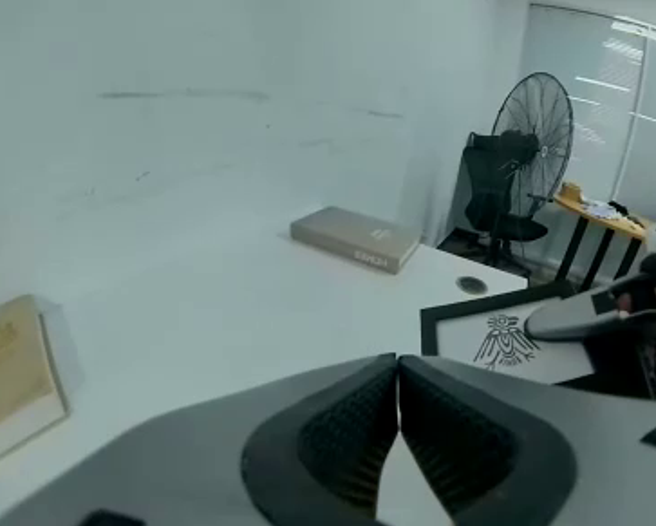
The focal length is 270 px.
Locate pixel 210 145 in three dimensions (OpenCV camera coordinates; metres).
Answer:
(-0.238, -0.220, 0.502)

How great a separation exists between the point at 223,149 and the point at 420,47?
985 millimetres

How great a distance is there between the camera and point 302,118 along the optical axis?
64.1 centimetres

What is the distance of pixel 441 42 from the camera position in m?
1.019

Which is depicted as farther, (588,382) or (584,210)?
(584,210)

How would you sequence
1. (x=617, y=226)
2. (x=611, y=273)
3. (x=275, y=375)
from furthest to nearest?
(x=611, y=273), (x=617, y=226), (x=275, y=375)

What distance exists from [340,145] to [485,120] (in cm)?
210.3

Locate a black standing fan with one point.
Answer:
(535, 123)

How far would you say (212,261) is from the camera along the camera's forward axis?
55.0cm

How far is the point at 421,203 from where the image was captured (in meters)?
1.539

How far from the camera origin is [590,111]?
1.399 m

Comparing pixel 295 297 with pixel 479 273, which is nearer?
pixel 295 297

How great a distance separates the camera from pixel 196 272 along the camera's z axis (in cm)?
51.5

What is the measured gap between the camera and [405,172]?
47.87 inches

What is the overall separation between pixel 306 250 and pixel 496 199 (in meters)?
1.707

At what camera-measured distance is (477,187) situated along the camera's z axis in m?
1.862

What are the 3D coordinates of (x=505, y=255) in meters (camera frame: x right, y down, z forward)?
(1.495, -0.021, 2.018)

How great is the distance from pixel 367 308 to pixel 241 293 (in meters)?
0.213
